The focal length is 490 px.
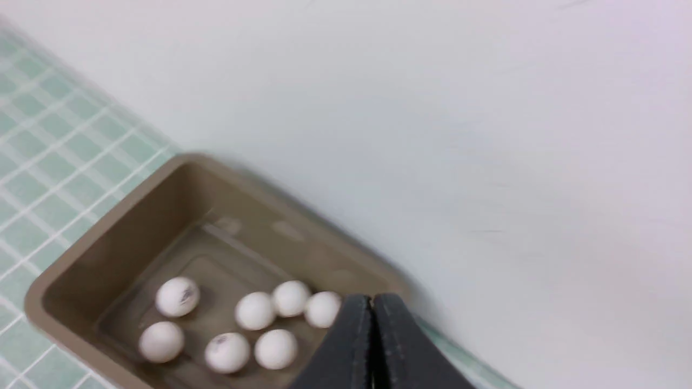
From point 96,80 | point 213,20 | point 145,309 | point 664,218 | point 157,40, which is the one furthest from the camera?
point 96,80

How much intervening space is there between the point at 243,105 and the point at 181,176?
0.132 meters

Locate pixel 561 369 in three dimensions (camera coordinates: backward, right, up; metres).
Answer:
(-0.509, 0.211, -0.172)

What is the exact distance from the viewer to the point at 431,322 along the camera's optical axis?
58.7 centimetres

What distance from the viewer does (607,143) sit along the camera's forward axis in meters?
0.288

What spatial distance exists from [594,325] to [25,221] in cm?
61.7

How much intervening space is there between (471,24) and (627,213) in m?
0.160

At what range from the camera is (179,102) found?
0.548 meters

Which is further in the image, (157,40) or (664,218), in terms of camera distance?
(157,40)

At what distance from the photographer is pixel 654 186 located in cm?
29.2

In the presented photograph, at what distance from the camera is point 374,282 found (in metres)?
0.532

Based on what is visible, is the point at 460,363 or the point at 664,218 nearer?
the point at 664,218

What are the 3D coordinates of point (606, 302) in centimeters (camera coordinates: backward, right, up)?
(-39.8, 20.2, -8.0)

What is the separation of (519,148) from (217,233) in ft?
1.315

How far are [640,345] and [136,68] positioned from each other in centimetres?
56.7

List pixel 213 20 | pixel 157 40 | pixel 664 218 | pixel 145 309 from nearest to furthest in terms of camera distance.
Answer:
pixel 664 218 < pixel 213 20 < pixel 157 40 < pixel 145 309

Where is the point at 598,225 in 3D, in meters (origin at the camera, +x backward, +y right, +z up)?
(-0.344, 0.168, -0.015)

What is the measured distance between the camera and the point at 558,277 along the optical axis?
1.343 feet

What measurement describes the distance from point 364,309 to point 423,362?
0.023 m

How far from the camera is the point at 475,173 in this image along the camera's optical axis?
37.2cm

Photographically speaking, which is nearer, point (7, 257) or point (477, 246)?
point (477, 246)

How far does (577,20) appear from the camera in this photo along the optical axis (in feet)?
0.803

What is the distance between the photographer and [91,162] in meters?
0.632
